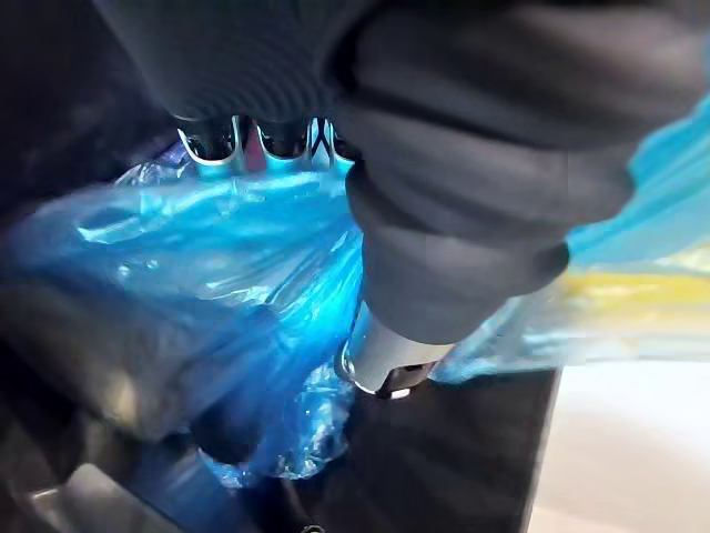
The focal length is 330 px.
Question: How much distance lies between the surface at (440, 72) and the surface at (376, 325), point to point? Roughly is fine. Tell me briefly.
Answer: Somewhere around 0.08 meters.

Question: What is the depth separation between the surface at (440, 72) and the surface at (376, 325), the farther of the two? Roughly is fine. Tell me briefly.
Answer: by 0.05 meters

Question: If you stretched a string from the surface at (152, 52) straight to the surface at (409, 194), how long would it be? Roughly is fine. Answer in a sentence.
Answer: That's roughly 0.06 meters.

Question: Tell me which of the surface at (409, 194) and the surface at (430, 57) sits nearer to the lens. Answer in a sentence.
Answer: It looks like the surface at (430, 57) is nearer.

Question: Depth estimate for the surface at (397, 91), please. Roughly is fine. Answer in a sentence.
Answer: Its depth is about 0.07 meters.

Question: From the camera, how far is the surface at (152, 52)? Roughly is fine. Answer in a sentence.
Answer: That's 0.06 meters.

